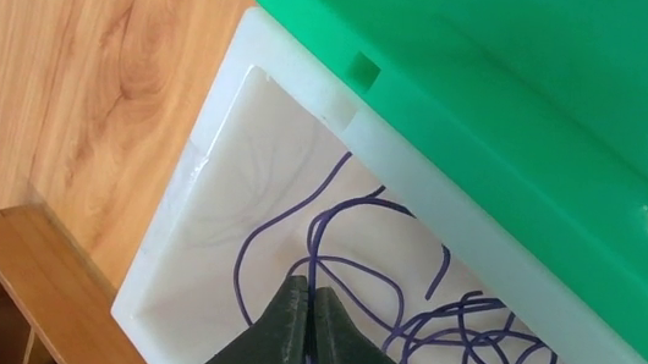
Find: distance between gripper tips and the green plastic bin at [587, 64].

Approx. 0.103 metres.

